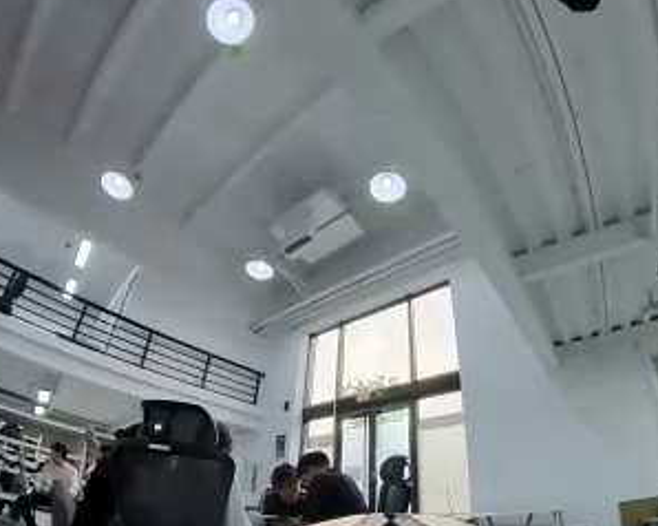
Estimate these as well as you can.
point (303, 394) camera distance	6.29 m
depth to point (508, 82)	1.49 m
measured depth of point (327, 396)	6.01 m
point (528, 109) ↔ point (303, 394) distance	6.05 m
lens-to-point (539, 169) distance	1.80 m
viewer distance to point (650, 463)	1.99 m
point (528, 109) depth (from camera)	1.56 m
point (111, 239) distance from viewpoint	6.03 m
